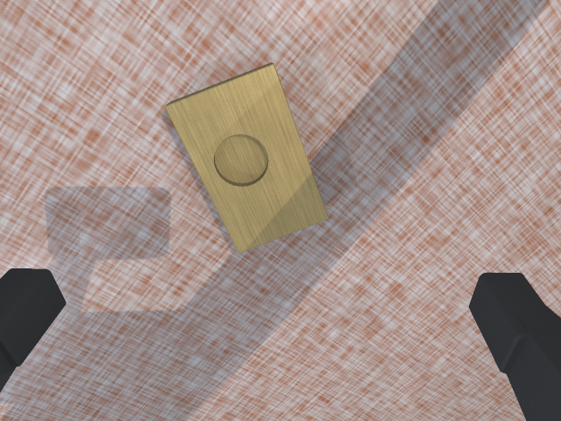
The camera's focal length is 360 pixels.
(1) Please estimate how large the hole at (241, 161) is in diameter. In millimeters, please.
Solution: 30 millimeters
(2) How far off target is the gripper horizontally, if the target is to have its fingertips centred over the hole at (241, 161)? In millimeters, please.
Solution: 6 millimeters
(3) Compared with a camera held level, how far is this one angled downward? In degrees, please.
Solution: 66°
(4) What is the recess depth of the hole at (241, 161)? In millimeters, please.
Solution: 6 millimeters
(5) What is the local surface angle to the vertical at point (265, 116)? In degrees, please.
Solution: 90°
